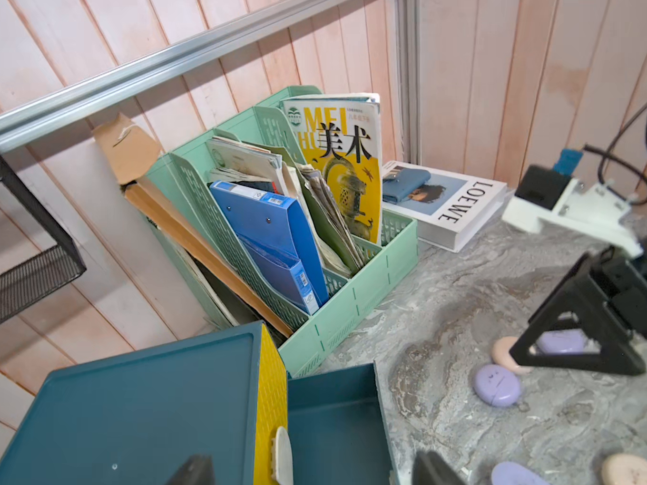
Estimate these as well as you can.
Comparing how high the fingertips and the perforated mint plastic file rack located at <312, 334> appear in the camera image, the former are lower.
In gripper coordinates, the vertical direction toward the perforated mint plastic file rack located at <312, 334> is down.
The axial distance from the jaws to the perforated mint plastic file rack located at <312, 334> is 31 cm.
